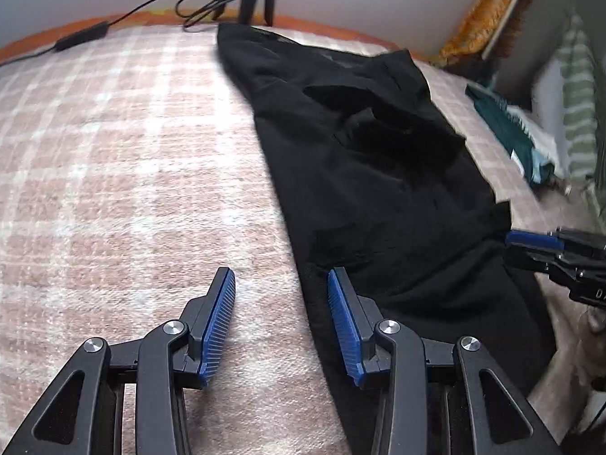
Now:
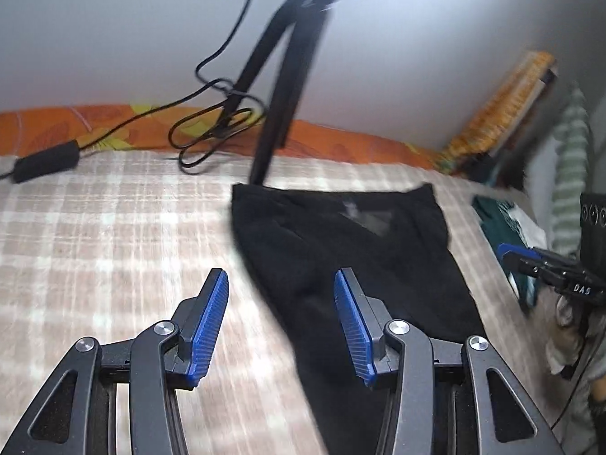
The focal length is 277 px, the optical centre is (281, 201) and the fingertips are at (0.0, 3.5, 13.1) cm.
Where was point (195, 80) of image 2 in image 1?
out of view
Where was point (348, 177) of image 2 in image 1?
[328, 43]
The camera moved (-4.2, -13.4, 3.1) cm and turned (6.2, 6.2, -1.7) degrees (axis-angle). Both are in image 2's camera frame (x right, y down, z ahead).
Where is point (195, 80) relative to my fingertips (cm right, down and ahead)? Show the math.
Match in image 1: out of view, so can't triangulate
Estimated depth ~ 25.9 cm
Right of the camera ~ -9.0 cm
Down from the camera ~ -12.6 cm
Offset = (right, down, depth) - fingertips = (-9.0, -12.6, 25.9) - (0.0, 3.5, 13.1) = (-9.0, -16.1, 12.8) cm
Between the fingers? no
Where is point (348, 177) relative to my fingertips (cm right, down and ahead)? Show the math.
Match in image 1: (328, 43)
Lens distortion: too large to triangulate
Estimated depth ~ 29.3 cm
Right of the camera ~ 7.2 cm
Down from the camera ~ -2.7 cm
Offset = (right, down, depth) - fingertips = (7.2, -2.7, 29.3) - (0.0, 3.5, 13.1) = (7.2, -6.2, 16.2) cm
Between the fingers? no
